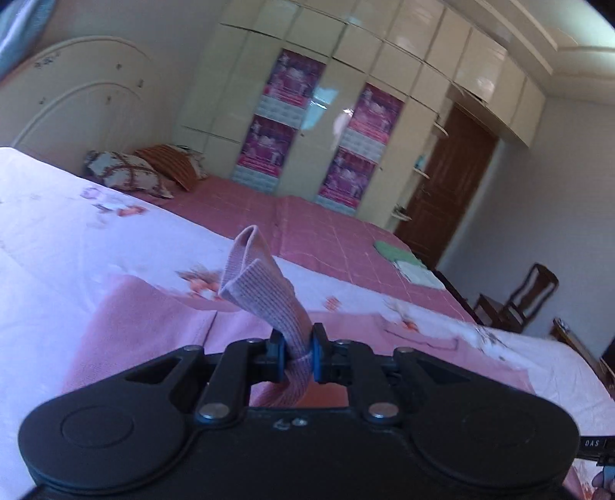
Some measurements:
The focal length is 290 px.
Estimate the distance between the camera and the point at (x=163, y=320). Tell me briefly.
0.22 m from the camera.

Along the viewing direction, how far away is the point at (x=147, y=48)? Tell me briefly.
I'd say 0.99 m.

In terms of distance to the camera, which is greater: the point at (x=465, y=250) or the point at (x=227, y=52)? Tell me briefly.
Farther: the point at (x=465, y=250)

